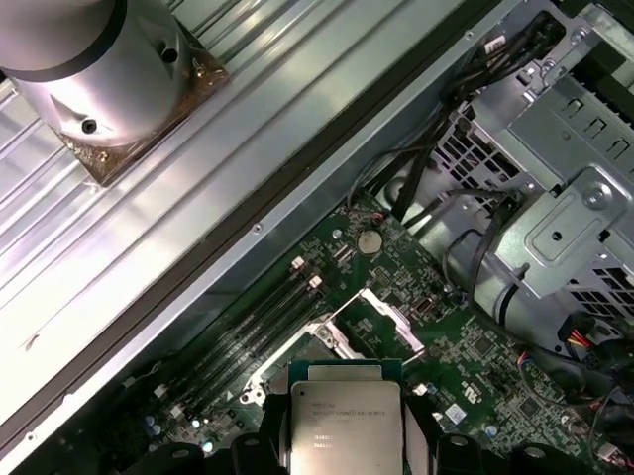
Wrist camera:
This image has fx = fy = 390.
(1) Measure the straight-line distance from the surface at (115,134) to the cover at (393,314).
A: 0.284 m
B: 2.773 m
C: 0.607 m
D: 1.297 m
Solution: A: 0.284 m
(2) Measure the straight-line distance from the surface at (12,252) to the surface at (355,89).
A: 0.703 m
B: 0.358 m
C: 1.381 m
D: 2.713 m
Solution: B: 0.358 m
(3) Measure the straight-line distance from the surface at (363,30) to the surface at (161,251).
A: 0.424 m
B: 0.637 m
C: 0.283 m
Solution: C: 0.283 m
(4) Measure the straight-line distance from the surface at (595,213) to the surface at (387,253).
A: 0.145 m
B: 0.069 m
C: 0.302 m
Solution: A: 0.145 m
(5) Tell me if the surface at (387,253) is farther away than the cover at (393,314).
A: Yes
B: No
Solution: A: Yes
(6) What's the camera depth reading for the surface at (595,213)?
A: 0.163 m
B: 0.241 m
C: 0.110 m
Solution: B: 0.241 m
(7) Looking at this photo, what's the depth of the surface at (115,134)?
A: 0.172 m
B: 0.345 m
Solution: B: 0.345 m
